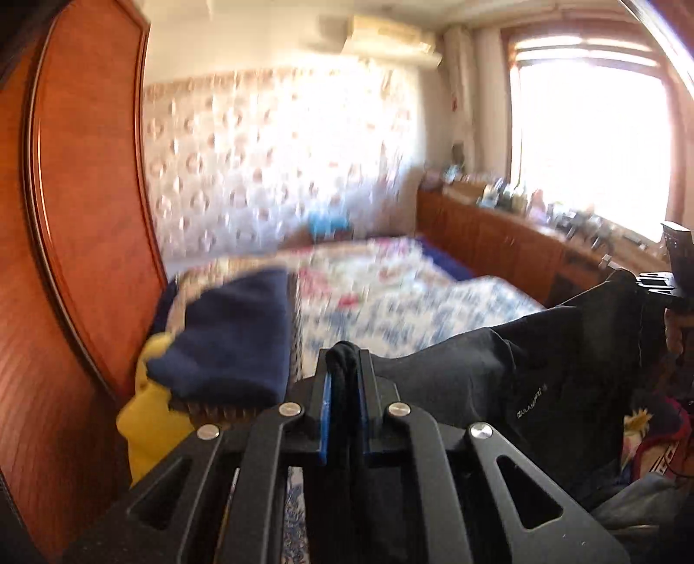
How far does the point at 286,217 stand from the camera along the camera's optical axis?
6.758ft

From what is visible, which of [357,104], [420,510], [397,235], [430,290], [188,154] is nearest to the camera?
[420,510]

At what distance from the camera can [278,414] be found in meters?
0.07

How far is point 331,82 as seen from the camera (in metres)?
1.63

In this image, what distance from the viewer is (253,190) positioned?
6.120 ft

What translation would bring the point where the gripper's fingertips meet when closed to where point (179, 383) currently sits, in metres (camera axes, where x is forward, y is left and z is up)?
(0.139, 0.206, -0.084)

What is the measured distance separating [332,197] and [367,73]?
45.24 inches

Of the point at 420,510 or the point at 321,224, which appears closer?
the point at 420,510

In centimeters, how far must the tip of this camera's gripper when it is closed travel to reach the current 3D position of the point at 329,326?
37.1

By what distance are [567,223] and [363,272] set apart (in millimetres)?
1306

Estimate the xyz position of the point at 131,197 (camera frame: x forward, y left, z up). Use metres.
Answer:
(0.732, 0.820, 0.350)

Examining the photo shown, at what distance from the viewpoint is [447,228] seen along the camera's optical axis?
204.8cm

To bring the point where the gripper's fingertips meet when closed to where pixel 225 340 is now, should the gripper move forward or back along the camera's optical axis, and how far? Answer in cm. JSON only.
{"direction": "forward", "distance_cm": 19.0}

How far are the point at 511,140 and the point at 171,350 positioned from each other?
7.699ft

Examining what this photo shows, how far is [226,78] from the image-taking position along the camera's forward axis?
1356 millimetres

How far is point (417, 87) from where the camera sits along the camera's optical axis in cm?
183.5

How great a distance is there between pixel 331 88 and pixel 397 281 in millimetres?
1636

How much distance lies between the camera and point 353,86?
169.0cm

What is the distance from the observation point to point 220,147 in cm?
161.0

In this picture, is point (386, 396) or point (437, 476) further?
point (386, 396)

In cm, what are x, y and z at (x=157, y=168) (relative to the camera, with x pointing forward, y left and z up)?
(148.3, 141.0, 90.2)

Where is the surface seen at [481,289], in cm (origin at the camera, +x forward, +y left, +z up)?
(60.9, -34.4, -0.3)

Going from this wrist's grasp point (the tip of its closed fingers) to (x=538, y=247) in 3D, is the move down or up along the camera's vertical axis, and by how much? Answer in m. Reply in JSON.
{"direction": "up", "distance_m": 0.274}

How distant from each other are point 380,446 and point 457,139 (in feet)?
8.59

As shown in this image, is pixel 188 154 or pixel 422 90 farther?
pixel 422 90

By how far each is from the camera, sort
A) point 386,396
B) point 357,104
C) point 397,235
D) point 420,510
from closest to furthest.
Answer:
point 420,510, point 386,396, point 357,104, point 397,235

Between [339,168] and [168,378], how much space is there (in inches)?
81.02
